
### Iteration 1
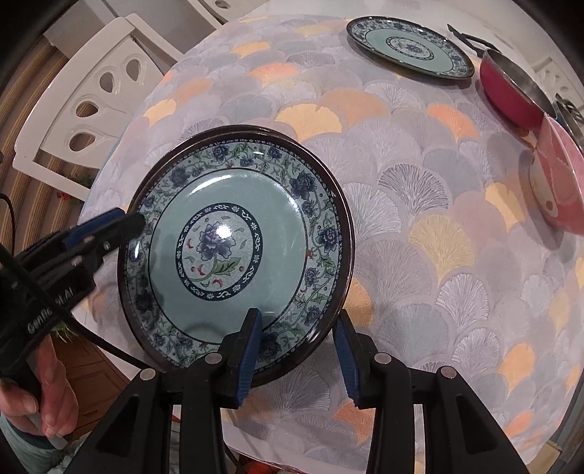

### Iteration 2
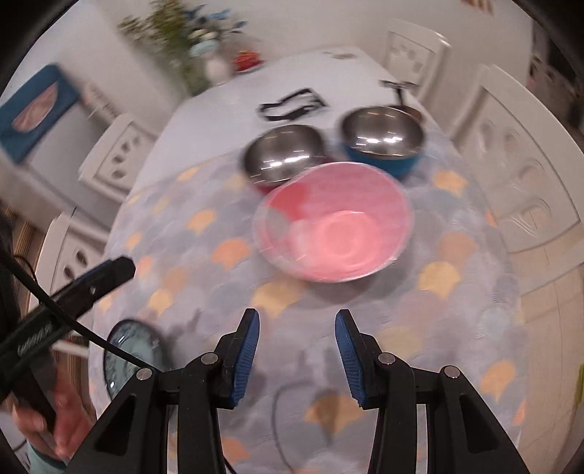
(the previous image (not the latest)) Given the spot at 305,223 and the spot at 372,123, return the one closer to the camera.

The spot at 305,223

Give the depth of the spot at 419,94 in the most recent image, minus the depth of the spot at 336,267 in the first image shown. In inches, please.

11.3 inches

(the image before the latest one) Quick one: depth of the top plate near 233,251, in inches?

Approx. 5.5 inches

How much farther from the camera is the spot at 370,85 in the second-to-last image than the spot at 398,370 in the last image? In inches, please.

3.7 inches

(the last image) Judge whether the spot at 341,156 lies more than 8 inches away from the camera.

Yes

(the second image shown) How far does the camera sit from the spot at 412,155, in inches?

Approx. 8.6 inches

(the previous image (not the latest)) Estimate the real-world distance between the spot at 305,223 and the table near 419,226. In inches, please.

Approx. 3.2 inches

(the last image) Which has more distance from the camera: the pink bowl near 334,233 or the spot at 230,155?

The spot at 230,155

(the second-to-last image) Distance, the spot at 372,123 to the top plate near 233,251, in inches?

Approx. 5.9 inches

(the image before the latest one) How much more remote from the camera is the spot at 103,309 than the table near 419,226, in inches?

Approx. 1.3 inches

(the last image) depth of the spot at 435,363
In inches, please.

Approx. 7.1 inches

